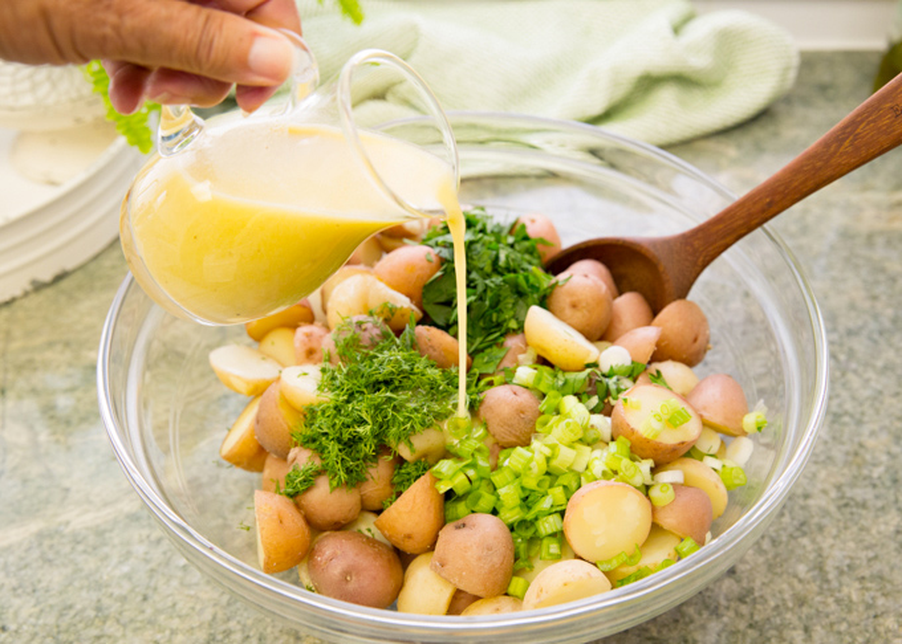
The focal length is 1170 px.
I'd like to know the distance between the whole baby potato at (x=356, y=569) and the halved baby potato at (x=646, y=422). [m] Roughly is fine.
It's about 0.14 m.
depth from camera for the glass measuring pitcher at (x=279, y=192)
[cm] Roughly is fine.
Estimated at 45 cm.
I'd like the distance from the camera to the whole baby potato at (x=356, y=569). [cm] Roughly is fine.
Around 49 cm.
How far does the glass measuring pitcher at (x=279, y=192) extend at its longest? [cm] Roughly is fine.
close to 14 cm
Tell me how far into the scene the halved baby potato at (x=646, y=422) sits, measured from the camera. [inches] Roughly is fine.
20 in, roughly.
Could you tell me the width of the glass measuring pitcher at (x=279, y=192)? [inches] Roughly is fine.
Something like 3 in.
